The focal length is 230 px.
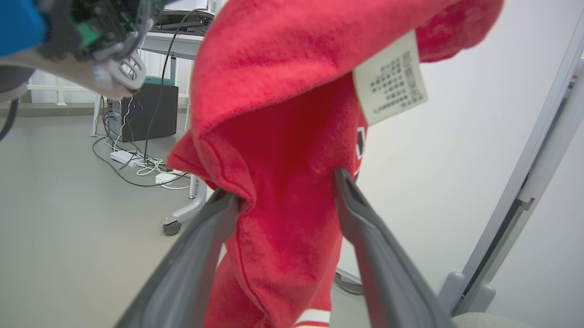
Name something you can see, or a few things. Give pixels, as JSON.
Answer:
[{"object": "white care label", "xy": [389, 78]}, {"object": "cloth", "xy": [282, 114]}]

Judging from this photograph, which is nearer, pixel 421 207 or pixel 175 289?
pixel 175 289

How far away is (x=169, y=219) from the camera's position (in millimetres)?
865

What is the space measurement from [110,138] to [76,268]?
1.344 meters

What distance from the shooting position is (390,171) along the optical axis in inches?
25.16

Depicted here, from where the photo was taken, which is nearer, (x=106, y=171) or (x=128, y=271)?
(x=128, y=271)

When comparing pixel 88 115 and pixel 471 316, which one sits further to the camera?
pixel 88 115

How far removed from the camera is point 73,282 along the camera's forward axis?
0.611 m

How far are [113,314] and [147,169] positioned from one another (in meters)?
0.978

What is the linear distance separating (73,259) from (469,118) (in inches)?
47.96

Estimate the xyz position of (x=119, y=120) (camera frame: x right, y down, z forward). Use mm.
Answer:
(-1262, -321, 1622)

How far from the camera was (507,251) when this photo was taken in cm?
54.6

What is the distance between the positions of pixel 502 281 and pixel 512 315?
0.110 metres

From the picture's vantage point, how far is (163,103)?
6.464 feet

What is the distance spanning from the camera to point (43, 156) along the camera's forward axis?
1.261 meters

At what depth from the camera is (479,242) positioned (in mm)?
573

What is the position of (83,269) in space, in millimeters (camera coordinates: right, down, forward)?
(-641, 329, 661)

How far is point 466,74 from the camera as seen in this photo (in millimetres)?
515
